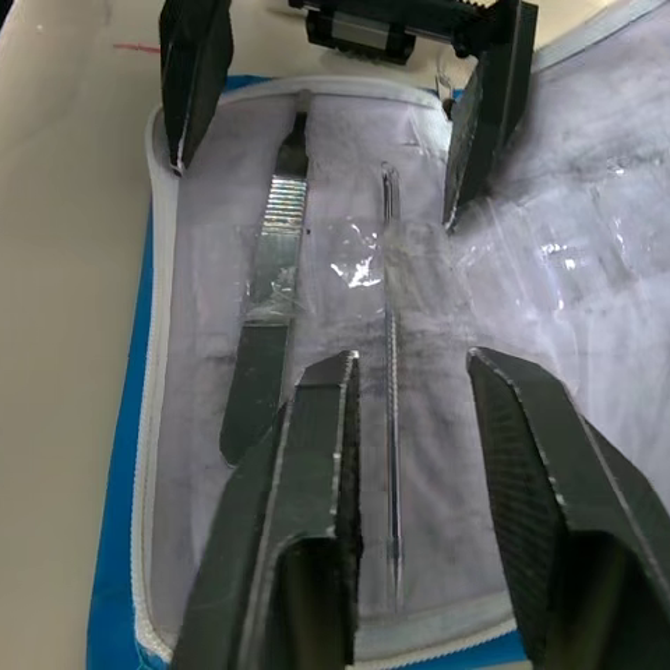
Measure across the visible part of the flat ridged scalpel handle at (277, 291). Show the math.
True size ≈ 1.1 cm
Edge pixels: (249, 286), (294, 295)
Size in the image = √((294 − 249)² + (295 − 286)²) = 46 px
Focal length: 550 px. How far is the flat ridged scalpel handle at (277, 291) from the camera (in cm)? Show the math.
Distance from the camera = focal length × true size ÷ size in the image = 550 × 1.1 ÷ 46 = 13.2 cm
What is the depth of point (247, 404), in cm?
11.6
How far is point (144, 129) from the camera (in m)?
0.167
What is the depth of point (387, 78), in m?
0.191
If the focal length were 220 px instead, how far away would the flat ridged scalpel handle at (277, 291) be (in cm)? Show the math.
Distance from the camera = focal length × true size ÷ size in the image = 220 × 1.1 ÷ 46 = 5.3 cm
